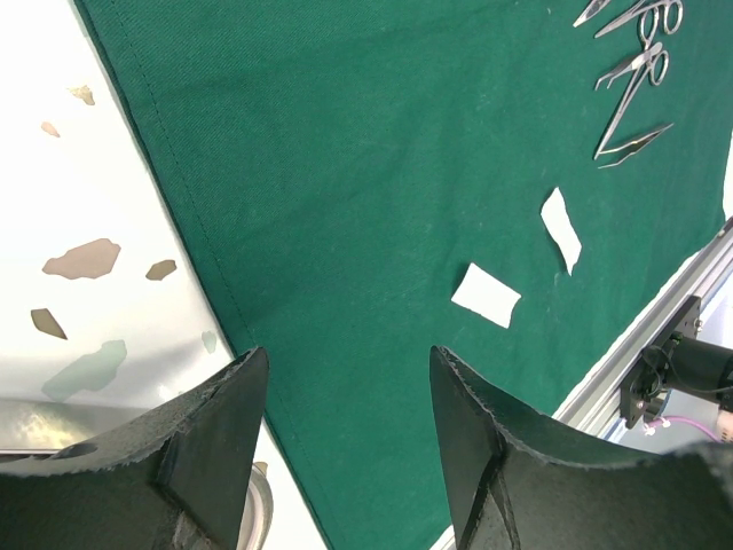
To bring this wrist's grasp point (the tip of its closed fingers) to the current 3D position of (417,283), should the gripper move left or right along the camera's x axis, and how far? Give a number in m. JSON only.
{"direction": "right", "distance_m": 0.031}

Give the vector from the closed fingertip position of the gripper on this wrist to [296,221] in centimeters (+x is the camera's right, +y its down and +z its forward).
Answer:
(-2.3, -4.7, 3.0)

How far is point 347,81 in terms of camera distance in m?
0.18

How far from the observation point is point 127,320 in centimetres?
14.9

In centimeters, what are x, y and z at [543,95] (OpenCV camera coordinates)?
(10.1, -11.0, 26.5)

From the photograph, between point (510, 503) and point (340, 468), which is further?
point (340, 468)

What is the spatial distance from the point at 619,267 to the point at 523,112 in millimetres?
203

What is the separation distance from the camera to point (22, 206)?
125 millimetres

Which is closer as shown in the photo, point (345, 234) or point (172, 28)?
point (172, 28)

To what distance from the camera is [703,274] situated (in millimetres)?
576

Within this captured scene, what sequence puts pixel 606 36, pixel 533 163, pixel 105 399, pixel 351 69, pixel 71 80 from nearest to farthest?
pixel 71 80
pixel 105 399
pixel 351 69
pixel 533 163
pixel 606 36

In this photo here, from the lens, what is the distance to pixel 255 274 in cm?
17.3

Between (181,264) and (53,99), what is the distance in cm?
6.0

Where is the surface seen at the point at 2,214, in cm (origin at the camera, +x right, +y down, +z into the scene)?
(-10.3, -1.8, 12.2)

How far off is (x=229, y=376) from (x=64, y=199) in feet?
0.24

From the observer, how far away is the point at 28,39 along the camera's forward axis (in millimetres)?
118

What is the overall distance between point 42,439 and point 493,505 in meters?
0.14

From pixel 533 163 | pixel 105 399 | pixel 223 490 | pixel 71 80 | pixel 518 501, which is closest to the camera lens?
pixel 518 501

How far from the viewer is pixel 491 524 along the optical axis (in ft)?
0.26

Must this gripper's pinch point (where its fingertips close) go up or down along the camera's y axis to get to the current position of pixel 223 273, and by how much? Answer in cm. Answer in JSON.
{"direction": "up", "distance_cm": 2.6}

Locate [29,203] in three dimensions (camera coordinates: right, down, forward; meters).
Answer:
(-0.098, -0.021, 0.125)

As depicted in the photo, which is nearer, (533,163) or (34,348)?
(34,348)

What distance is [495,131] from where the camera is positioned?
244 millimetres

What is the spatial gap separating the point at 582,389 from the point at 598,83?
10.26 inches

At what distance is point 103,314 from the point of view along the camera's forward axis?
144 millimetres

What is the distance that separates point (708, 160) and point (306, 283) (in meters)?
0.51

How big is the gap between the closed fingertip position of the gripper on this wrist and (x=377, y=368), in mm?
82
